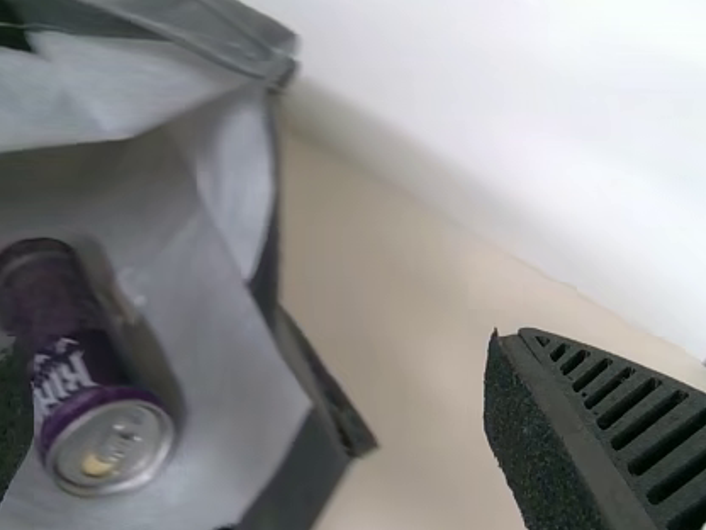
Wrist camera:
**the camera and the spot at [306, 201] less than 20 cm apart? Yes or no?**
No

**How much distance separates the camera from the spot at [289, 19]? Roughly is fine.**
About 46 cm

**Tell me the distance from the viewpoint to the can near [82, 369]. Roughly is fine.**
About 29 cm

